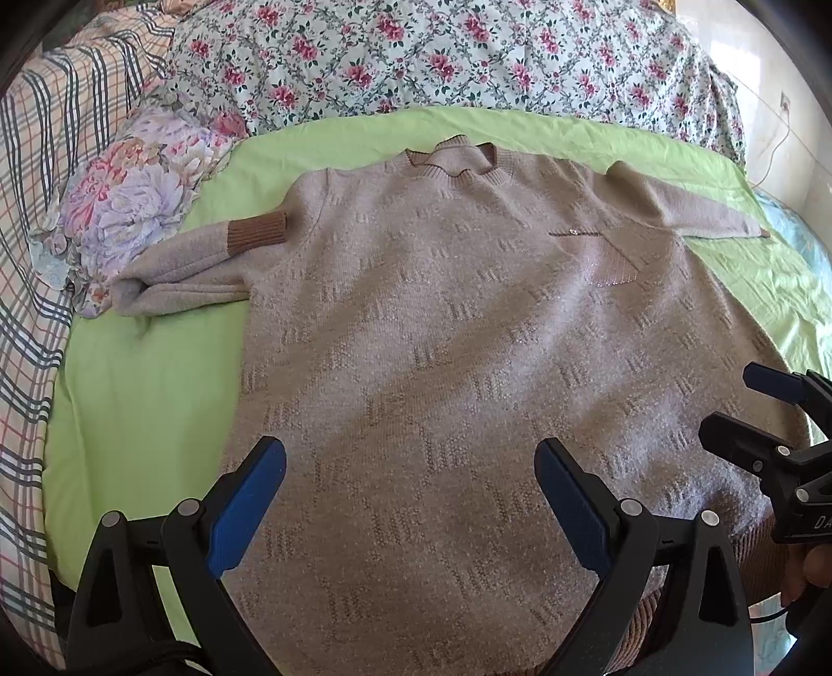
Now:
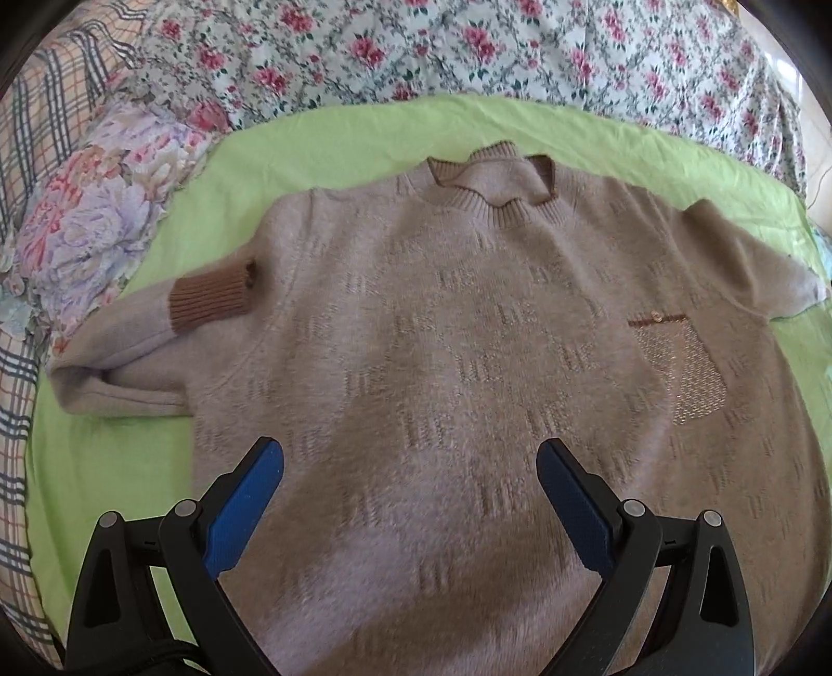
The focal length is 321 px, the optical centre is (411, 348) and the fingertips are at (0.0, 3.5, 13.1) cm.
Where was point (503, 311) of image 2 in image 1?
[458, 226]
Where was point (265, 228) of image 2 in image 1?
[295, 190]
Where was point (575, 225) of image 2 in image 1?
[512, 185]
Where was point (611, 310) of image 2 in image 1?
[535, 226]
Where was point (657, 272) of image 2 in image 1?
[575, 208]
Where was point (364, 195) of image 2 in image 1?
[362, 172]
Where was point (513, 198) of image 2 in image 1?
[465, 169]
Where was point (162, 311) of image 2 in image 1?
[222, 235]
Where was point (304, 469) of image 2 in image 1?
[334, 305]
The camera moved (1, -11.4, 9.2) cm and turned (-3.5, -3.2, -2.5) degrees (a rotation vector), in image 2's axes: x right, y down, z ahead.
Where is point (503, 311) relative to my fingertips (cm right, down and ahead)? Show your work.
Match in image 1: (458, 226)
Lens distortion: too large to triangulate
Depth by eye: about 19.4 cm
Right of the camera: about 5.8 cm
Down from the camera: about -2.3 cm
Offset = (right, down, depth) - fingertips = (5.8, -2.3, 19.4) - (0.0, 3.5, 13.1) = (5.8, -5.8, 6.3) cm
Between the fingers? no
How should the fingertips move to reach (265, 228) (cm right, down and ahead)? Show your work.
Match in image 1: (295, 190)
Lens distortion: too large to triangulate
Depth by eye: about 24.2 cm
Right of the camera: about -12.5 cm
Down from the camera: about -10.3 cm
Offset = (right, down, depth) - fingertips = (-12.5, -10.3, 24.2) - (0.0, 3.5, 13.1) = (-12.5, -13.8, 11.1) cm
Between the fingers? no
